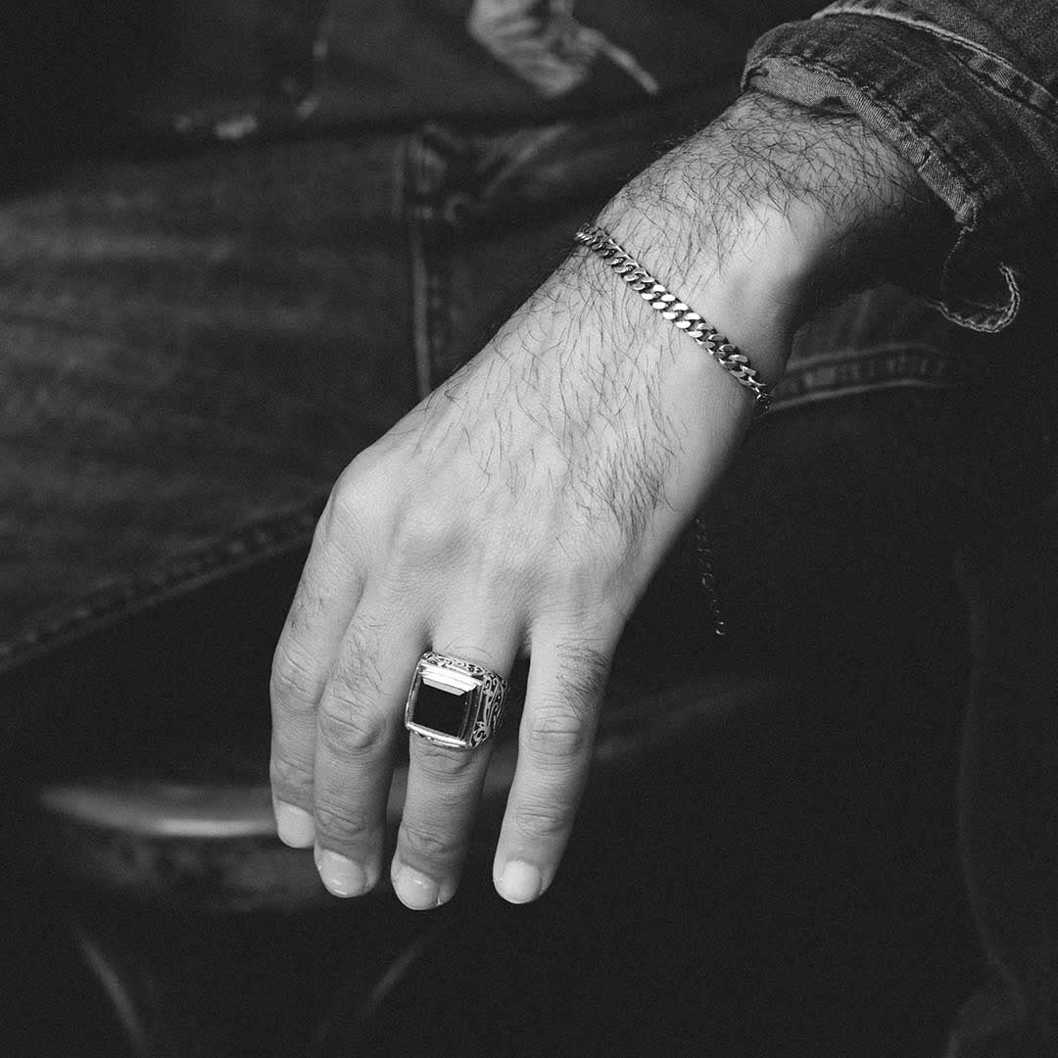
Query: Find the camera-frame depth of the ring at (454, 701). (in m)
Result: Measured from the camera, the ring at (454, 701) is 0.402 m away.
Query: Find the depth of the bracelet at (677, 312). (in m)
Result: Measured from the camera, the bracelet at (677, 312) is 0.417 m away.
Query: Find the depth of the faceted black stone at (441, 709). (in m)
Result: Measured from the camera, the faceted black stone at (441, 709) is 0.405 m away.
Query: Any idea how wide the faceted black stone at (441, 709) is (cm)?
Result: From the image, the width of the faceted black stone at (441, 709) is estimated at 1.3 cm.
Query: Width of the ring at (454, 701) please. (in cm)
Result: The true width of the ring at (454, 701) is 2.4 cm.
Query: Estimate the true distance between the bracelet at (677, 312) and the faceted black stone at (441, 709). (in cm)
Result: The segment joining the bracelet at (677, 312) and the faceted black stone at (441, 709) has a length of 11.9 cm.
